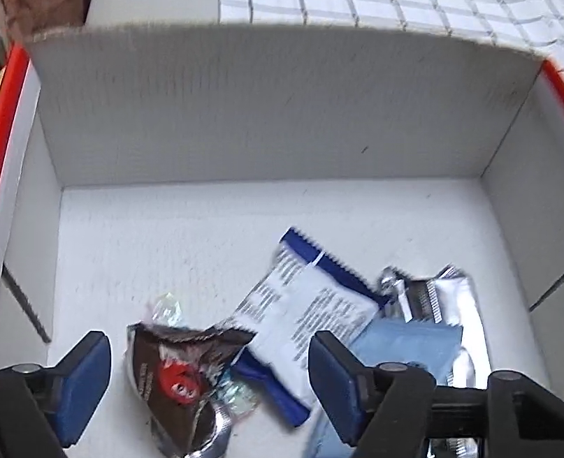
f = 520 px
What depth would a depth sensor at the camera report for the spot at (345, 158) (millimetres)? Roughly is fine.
about 304 millimeters
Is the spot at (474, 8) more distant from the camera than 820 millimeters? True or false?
false
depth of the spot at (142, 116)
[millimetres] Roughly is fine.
about 254 millimeters
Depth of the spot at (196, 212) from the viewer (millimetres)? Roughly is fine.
about 292 millimeters
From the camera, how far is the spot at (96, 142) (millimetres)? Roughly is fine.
about 262 millimeters
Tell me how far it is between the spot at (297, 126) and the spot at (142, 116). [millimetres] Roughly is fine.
about 82 millimeters
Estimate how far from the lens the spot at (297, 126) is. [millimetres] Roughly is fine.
about 279 millimeters
